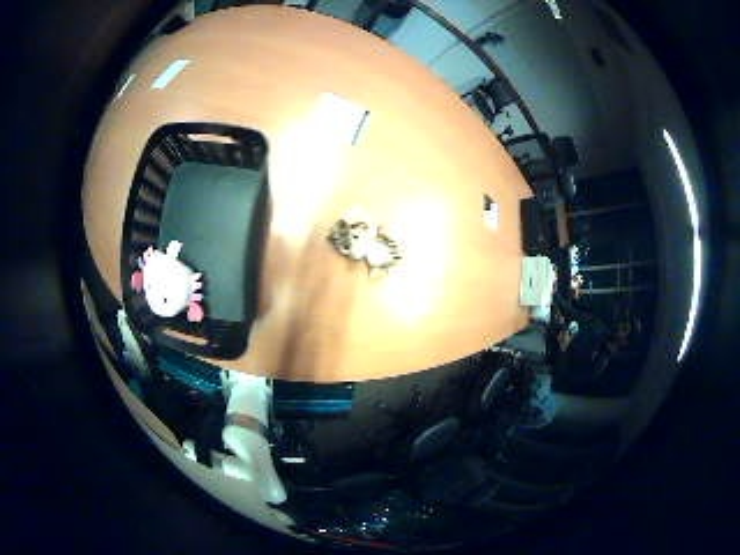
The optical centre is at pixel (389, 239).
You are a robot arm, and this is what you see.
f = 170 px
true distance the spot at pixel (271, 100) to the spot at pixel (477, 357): 114.8 inches
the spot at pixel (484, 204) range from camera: 30.2 inches
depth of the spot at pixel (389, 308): 17.8 inches
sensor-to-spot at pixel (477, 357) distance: 73.5 inches
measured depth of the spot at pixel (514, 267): 36.3 inches
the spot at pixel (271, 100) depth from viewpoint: 12.7 inches
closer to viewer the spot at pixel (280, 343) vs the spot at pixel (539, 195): the spot at pixel (280, 343)
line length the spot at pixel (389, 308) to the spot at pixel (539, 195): 124.6 inches
